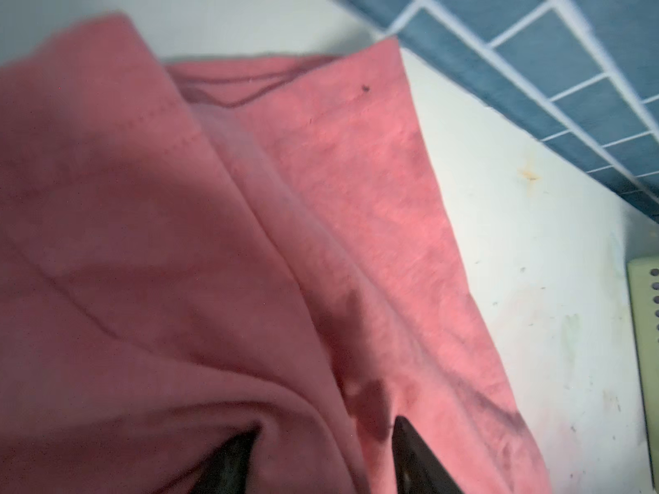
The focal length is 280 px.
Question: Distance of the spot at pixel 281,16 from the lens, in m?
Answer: Roughly 0.122 m.

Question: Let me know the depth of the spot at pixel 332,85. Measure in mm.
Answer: It's 124 mm away.

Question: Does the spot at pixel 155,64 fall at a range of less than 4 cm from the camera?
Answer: nope

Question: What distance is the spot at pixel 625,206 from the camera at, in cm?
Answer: I'd estimate 38.0 cm.

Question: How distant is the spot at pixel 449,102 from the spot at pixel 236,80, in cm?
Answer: I get 14.1 cm.

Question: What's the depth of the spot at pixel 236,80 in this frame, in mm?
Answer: About 108 mm from the camera.

